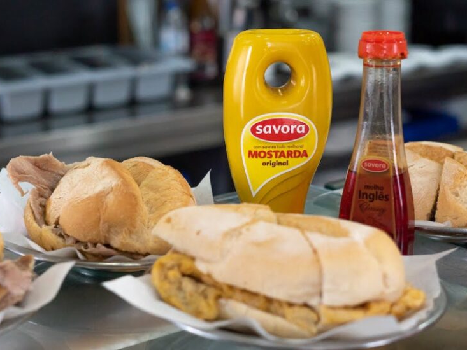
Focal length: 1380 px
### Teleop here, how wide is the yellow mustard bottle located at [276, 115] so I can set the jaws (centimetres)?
9.0 centimetres

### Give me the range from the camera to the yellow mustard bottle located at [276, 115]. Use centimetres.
118.4 centimetres

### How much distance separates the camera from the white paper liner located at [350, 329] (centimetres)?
93.8 centimetres

